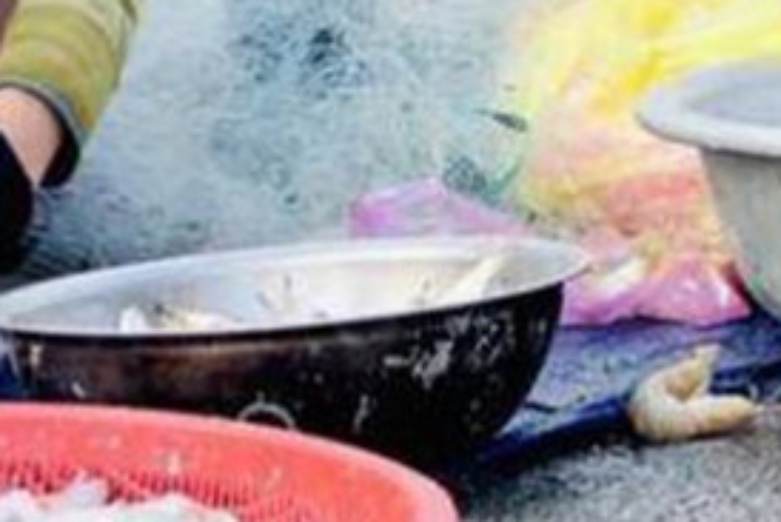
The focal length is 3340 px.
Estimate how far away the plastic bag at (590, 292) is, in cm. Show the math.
Opposite edges: (352, 207), (744, 320)
Real span ≈ 37.0 cm
Apparent span = √((744 − 352)² + (320 − 207)²) = 408 px
Depth = focal length × real span ÷ apparent span = 3340 × 37.0 ÷ 408 = 302.9 cm
